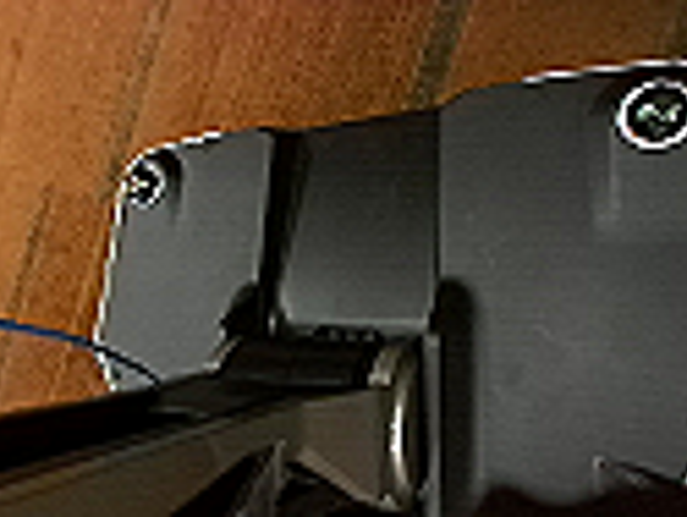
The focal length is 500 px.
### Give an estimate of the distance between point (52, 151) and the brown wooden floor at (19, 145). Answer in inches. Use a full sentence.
Point (52, 151) and the brown wooden floor at (19, 145) sit about 4.8 inches from each other.

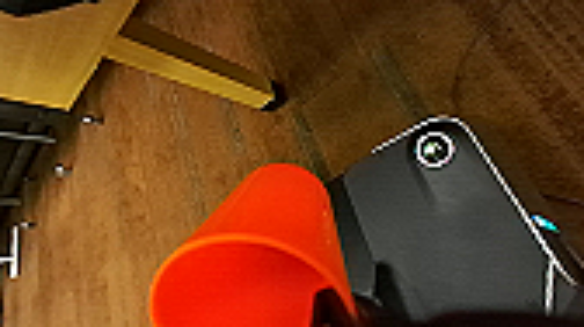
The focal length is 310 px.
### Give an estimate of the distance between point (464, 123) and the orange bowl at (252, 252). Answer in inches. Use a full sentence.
Point (464, 123) and the orange bowl at (252, 252) sit about 17.0 inches from each other.

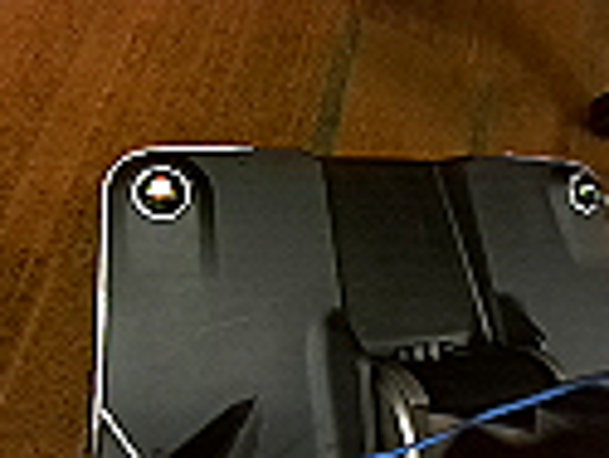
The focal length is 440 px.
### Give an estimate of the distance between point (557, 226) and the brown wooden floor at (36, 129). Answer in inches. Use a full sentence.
Point (557, 226) and the brown wooden floor at (36, 129) sit about 29.7 inches from each other.

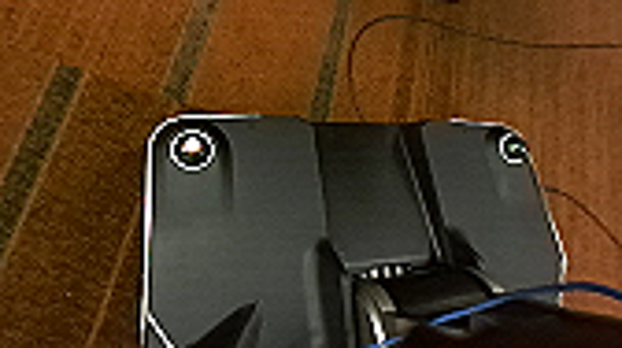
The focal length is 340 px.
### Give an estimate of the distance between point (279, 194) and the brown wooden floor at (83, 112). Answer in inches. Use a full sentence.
Point (279, 194) and the brown wooden floor at (83, 112) sit about 19.2 inches from each other.

